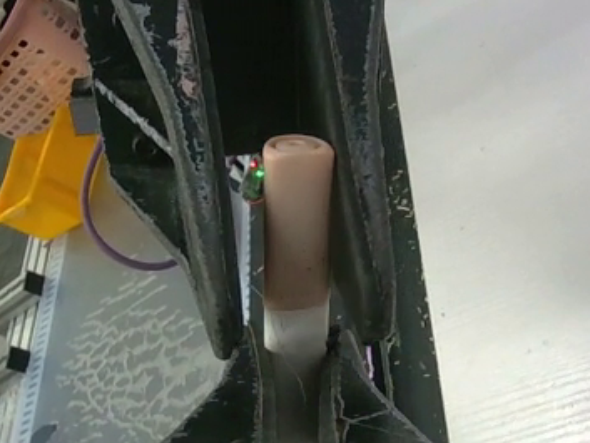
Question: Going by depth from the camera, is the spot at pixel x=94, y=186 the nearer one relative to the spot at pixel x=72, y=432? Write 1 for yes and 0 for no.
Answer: 0

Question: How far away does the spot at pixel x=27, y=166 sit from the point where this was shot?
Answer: 90.1 cm.

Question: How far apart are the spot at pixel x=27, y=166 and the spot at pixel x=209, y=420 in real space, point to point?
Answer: 89.0 cm.

